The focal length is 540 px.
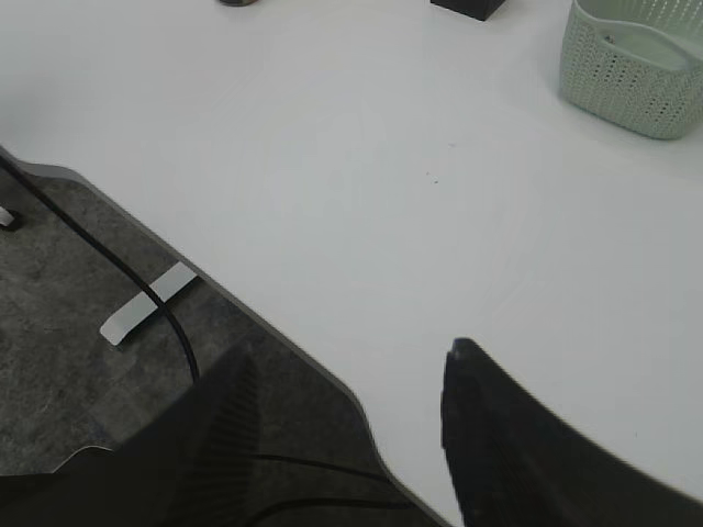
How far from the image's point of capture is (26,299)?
1.27 metres

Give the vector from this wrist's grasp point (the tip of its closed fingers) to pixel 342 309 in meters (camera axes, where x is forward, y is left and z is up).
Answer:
(0.264, 0.007, -0.022)

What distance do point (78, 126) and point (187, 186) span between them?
0.14 m

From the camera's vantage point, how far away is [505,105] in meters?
0.52

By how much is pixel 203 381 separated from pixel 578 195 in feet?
1.36

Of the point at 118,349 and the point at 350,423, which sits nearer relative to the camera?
the point at 350,423

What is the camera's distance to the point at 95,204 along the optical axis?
144.2 centimetres

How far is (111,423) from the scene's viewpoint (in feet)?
3.58

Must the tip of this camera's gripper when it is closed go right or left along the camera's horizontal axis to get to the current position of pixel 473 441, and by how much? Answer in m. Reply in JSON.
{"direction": "right", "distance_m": 0.022}

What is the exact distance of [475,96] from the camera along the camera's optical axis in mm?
527

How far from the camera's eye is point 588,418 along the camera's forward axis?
1.107 feet

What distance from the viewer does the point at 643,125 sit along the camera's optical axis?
0.48 m

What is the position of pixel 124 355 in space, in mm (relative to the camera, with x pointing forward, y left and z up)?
(1182, 499, -246)

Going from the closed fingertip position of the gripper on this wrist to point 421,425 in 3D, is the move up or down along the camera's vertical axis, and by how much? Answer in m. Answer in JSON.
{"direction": "down", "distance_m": 0.088}

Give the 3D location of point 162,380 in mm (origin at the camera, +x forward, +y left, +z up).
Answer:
(1145, 405, -293)

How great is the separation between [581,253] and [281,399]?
83.8cm

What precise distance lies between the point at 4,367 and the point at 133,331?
10.67 inches

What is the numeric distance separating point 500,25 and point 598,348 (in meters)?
0.39

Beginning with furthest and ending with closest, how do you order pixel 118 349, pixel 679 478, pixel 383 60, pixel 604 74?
pixel 118 349 → pixel 383 60 → pixel 604 74 → pixel 679 478

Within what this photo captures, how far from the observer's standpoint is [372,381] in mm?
352

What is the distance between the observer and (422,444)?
329 millimetres

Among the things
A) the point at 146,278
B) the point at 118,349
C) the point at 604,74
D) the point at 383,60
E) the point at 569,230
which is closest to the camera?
the point at 569,230

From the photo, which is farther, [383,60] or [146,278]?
[146,278]

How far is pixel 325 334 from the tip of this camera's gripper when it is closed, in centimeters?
25.5

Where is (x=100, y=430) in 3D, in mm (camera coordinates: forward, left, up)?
(1082, 504, -376)

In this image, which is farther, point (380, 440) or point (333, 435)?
point (333, 435)

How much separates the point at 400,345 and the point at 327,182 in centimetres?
16.1
